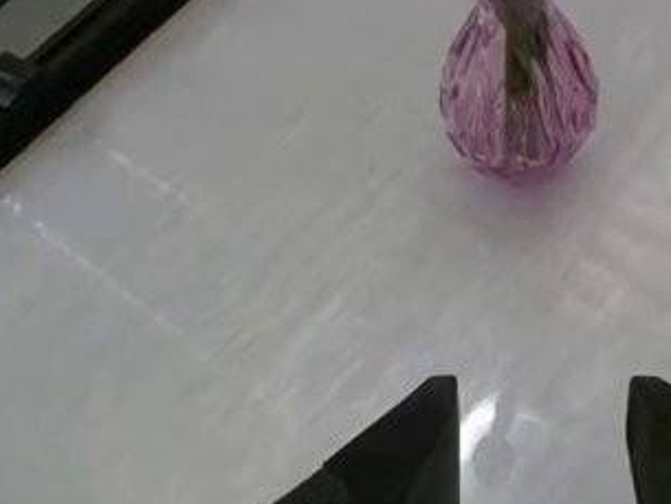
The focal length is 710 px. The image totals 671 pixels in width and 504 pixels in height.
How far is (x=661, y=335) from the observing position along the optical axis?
24.7 cm

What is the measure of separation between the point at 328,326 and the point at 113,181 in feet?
0.410

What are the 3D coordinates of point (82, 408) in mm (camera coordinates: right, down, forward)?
(-95, 61, 295)

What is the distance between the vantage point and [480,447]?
247 mm

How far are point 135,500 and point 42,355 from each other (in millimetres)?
75

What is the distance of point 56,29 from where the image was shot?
0.366m

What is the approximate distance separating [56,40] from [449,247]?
8.23 inches

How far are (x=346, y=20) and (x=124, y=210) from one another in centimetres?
13.4

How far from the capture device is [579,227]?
274 mm

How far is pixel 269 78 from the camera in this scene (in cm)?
34.6

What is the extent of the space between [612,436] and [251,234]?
0.548ft

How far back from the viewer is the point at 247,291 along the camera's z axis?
29.9 centimetres

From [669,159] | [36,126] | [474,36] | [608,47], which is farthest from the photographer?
[36,126]

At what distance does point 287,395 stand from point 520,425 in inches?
3.49

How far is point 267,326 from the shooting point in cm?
29.1

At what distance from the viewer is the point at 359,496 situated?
68 millimetres

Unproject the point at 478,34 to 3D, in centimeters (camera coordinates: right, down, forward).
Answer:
(4.8, -7.3, 23.8)

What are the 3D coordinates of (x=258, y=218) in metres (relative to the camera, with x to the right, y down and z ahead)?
(-0.030, -0.014, 0.313)

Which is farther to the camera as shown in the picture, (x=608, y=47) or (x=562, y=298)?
(x=608, y=47)

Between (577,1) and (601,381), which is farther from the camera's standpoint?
(577,1)

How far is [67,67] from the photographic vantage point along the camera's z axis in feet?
1.168

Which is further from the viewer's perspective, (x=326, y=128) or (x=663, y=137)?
(x=326, y=128)

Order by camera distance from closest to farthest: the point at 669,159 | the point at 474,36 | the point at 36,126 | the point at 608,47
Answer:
the point at 474,36, the point at 669,159, the point at 608,47, the point at 36,126
